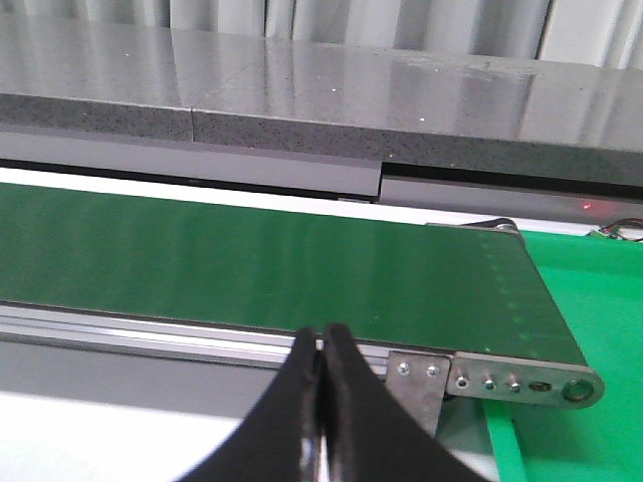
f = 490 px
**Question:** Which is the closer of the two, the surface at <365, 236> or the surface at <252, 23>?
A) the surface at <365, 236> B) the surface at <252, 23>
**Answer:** A

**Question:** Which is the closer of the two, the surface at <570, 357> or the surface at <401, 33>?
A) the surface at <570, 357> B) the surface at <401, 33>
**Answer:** A

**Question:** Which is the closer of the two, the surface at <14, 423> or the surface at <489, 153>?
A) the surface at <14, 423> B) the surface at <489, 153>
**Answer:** A

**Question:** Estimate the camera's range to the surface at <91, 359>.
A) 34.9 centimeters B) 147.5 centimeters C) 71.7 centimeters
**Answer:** A

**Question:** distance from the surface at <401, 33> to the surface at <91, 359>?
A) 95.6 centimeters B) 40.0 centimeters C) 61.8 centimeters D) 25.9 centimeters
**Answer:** A

